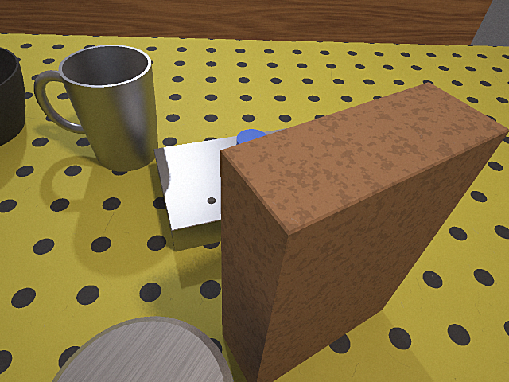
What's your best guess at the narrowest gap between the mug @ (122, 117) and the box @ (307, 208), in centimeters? 19 cm
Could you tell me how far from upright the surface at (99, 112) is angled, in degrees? 3°
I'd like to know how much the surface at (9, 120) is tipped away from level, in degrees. 72°
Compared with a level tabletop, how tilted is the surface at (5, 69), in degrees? 77°
